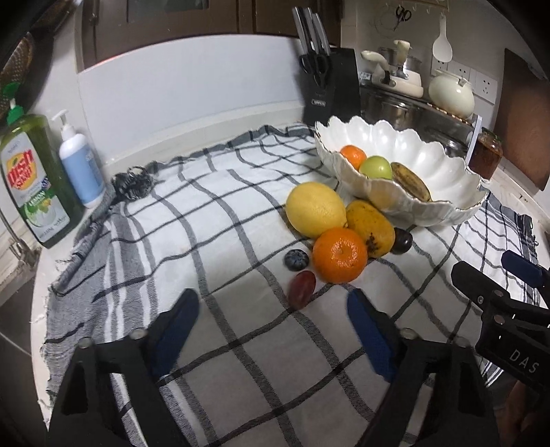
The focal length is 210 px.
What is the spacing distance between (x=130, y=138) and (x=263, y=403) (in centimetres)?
45.8

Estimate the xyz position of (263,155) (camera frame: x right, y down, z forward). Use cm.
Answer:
(-1.6, -13.9, 35.8)

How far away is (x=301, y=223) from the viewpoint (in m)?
0.194

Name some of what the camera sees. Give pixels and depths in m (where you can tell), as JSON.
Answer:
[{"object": "green dish-soap bottle", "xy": [29, 179]}, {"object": "grape", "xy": [301, 289], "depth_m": 0.162}, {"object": "pump bottle", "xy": [81, 165]}, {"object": "blueberry", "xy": [296, 259], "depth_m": 0.187}]

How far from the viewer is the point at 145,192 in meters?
0.285

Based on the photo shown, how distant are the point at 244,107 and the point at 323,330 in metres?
0.481

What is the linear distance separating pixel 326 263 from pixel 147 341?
0.135m

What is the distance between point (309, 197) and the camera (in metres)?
0.191

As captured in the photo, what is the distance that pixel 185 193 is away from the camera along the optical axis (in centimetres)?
28.3

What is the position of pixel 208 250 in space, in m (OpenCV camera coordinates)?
(-0.065, 0.017, 0.209)

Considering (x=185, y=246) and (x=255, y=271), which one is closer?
(x=255, y=271)

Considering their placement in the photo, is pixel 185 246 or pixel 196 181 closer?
pixel 185 246

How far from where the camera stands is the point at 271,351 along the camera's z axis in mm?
139

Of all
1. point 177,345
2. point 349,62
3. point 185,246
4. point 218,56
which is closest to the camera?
point 177,345

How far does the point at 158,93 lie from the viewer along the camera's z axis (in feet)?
0.974

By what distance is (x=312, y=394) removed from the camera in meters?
0.114

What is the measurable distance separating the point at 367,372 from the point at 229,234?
18.7 centimetres

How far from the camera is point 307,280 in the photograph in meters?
0.167
